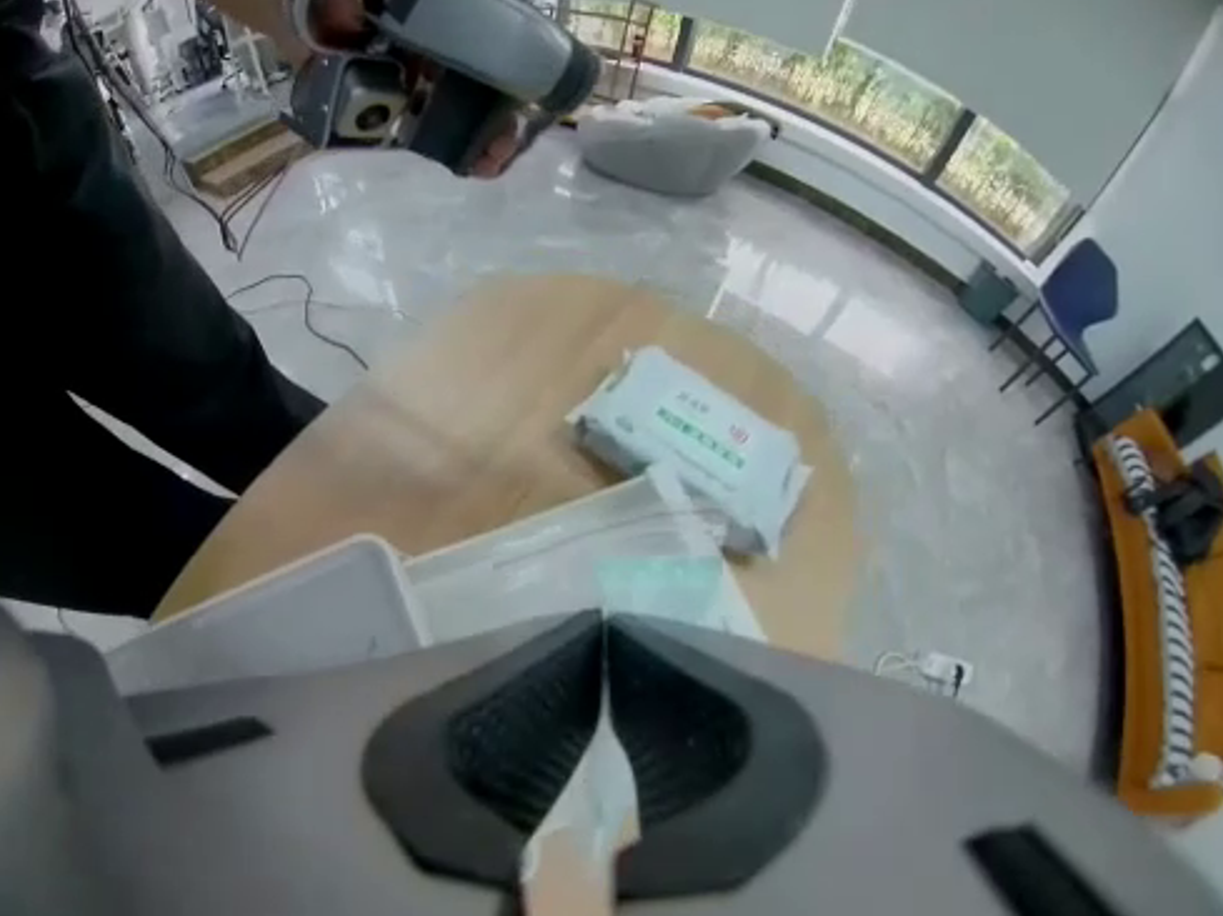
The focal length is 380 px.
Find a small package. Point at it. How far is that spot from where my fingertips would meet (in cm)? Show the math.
Where the fingertips would meet: pixel (593, 609), depth ≈ 10.7 cm
Small package: pixel (651, 411), depth ≈ 31.5 cm
Ahead = object depth - fingertip depth = 31.5 - 10.7 = 20.8 cm
Right of the fingertips ≈ 3.6 cm
Down from the fingertips ≈ -7.0 cm
Straight-line distance = √(ahead² + right² + down²) = √(20.8² + 3.6² + (-7.0)²) = 22.2 cm
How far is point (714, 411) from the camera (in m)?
0.325
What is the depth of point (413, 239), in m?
1.205
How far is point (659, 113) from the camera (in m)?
1.392
